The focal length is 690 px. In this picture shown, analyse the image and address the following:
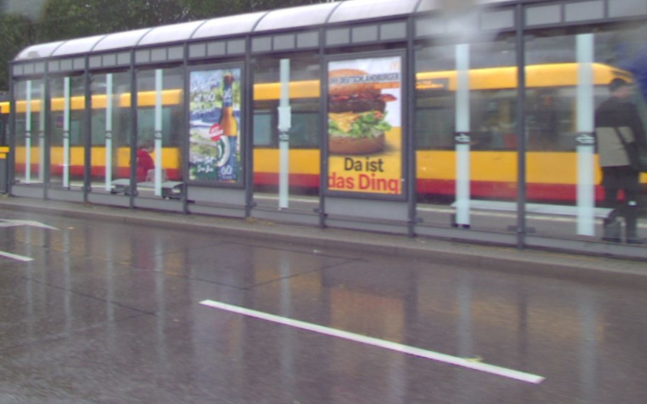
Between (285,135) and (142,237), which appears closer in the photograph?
(285,135)

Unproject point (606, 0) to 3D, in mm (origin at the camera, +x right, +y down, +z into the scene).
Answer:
(2913, -2028, 7106)

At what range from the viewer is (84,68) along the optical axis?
12.5 m

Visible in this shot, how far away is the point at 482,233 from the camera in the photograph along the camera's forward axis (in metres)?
8.18

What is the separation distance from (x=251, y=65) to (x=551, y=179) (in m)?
7.13

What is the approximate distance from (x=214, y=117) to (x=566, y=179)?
24.5 feet

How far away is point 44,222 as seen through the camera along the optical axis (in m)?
12.0

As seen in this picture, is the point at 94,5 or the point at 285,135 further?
the point at 94,5

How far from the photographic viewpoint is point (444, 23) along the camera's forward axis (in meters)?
8.21

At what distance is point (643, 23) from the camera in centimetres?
847

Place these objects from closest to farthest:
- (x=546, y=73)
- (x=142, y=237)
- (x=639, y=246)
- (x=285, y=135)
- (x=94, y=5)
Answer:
(x=639, y=246)
(x=285, y=135)
(x=142, y=237)
(x=546, y=73)
(x=94, y=5)

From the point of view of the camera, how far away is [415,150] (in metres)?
8.62

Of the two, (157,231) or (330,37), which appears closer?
(330,37)

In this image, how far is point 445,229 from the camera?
940 centimetres

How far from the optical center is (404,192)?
8.75 metres

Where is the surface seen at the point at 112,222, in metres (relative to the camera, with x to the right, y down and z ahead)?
(-3.47, 0.32, 11.25)

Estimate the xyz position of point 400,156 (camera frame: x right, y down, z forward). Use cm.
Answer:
(96, -56, 870)

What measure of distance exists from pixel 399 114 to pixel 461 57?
3.38 feet

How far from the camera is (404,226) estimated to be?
382 inches

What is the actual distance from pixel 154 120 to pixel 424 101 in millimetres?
4979

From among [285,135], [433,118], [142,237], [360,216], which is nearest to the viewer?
[433,118]

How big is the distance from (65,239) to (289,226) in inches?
216

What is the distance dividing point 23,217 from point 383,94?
7313mm
